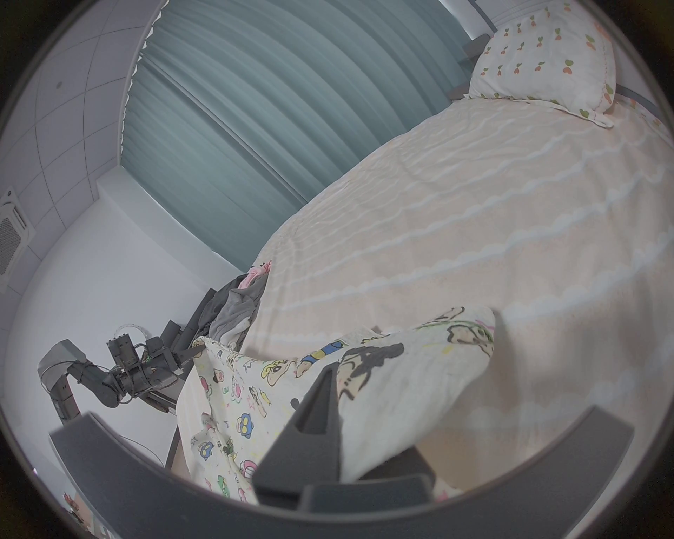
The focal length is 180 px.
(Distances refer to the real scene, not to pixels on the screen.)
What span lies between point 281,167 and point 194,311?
208.6cm

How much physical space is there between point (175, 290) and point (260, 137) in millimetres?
2083

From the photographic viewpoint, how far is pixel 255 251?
214.7 centimetres

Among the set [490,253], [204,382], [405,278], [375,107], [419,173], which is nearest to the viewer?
[490,253]

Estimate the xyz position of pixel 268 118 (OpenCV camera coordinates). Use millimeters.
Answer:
(-493, -1100, 1028)

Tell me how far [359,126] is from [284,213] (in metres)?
1.00

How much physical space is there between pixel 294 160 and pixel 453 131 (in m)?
1.19

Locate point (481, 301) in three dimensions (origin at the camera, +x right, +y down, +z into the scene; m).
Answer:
(0.128, 0.027, 0.134)

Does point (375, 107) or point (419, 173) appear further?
point (375, 107)

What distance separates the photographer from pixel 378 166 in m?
0.64

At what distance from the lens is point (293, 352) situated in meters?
0.28

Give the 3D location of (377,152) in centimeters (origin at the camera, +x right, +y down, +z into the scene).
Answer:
(19.6, -57.2, 77.9)

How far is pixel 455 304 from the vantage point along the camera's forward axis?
0.499 feet

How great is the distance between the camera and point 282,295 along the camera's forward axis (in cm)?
45.9

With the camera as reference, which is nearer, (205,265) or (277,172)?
(277,172)

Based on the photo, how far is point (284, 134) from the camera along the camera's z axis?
111.7 centimetres

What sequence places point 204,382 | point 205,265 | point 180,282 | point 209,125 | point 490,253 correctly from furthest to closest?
point 205,265 > point 180,282 > point 209,125 > point 204,382 > point 490,253

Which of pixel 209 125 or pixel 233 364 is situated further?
pixel 209 125

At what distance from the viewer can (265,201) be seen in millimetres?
1584

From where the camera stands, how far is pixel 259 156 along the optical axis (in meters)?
1.25

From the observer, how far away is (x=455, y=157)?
29.9 cm

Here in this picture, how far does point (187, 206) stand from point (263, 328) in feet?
7.61

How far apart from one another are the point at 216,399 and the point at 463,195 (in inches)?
22.04
